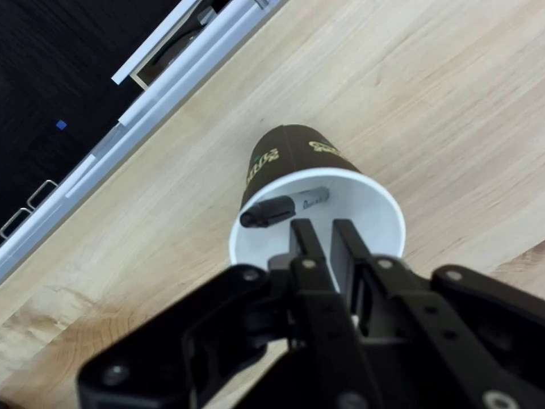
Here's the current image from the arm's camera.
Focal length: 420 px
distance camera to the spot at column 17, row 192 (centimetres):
124.8
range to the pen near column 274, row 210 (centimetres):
20.3
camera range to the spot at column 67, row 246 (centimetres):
32.3
